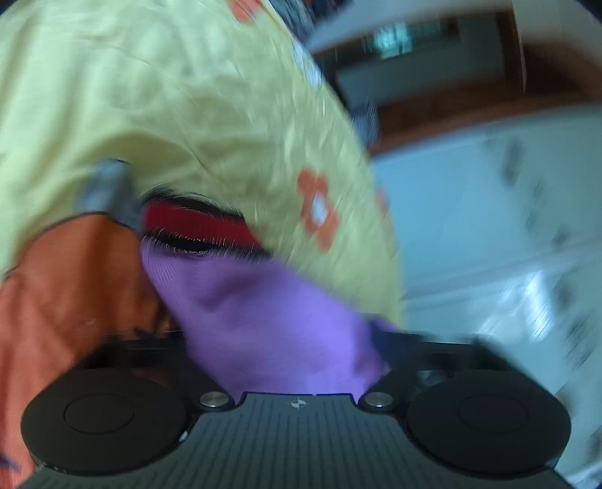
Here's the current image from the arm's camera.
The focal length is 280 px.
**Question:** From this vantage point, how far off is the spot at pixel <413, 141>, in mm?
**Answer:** It's about 1294 millimeters away.

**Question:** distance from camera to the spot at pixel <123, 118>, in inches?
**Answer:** I'd estimate 4.2 inches.

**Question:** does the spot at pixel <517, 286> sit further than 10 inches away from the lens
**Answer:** Yes

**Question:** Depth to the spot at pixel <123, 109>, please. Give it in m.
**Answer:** About 0.108 meters from the camera.

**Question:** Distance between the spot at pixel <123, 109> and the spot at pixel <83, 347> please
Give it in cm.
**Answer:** 11.2 centimeters

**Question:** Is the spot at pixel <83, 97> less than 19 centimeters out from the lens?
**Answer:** Yes

